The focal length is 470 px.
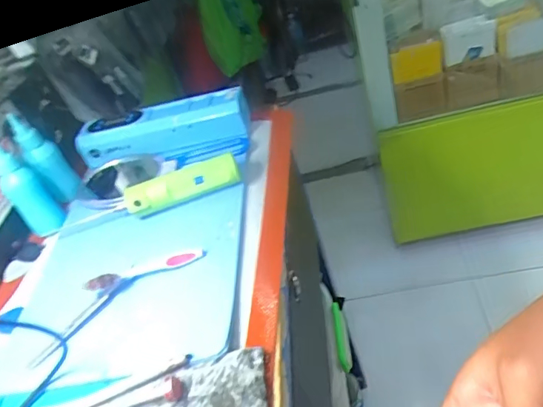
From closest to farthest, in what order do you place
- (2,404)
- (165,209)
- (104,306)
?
(2,404) → (104,306) → (165,209)

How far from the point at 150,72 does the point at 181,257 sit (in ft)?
3.549

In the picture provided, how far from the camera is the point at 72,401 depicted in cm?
37.8

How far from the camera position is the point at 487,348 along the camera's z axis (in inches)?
9.68

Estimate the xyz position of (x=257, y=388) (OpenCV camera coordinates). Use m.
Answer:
(-0.010, 0.133, 0.343)

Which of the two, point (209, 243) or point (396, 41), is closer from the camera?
point (209, 243)

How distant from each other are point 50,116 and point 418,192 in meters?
0.937

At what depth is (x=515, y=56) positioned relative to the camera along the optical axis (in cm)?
98.1

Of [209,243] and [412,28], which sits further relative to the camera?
[412,28]

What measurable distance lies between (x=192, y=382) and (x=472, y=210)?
113.5 cm

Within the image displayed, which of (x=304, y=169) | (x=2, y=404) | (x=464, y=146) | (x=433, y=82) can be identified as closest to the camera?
(x=2, y=404)

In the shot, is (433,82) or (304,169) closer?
(433,82)

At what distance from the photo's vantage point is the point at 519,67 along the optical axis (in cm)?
102.4

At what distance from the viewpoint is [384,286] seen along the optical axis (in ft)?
4.267

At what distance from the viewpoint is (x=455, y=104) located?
1046 mm

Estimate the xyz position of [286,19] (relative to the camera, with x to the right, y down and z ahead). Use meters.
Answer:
(0.071, -0.865, 2.197)

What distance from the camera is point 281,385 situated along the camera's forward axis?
0.354 metres

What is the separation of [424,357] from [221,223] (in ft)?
3.617

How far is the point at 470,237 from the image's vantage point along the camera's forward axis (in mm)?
1361

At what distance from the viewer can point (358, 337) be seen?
4.376 feet

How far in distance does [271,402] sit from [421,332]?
1.114 m

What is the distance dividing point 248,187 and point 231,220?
61 millimetres

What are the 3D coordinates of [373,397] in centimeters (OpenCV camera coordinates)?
(29.9, 56.4, 136.1)
